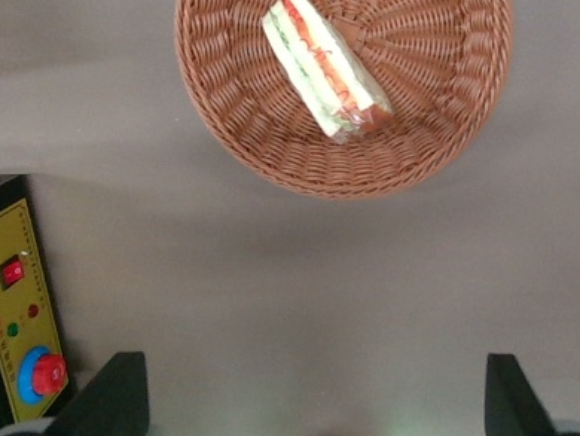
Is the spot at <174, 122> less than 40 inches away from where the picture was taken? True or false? true
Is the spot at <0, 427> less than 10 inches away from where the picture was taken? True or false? false
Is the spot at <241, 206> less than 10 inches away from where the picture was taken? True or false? false
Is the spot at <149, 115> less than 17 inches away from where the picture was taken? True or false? false
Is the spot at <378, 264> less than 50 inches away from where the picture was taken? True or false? true
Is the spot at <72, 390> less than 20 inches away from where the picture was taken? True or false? false
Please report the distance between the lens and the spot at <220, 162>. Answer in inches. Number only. 23.9
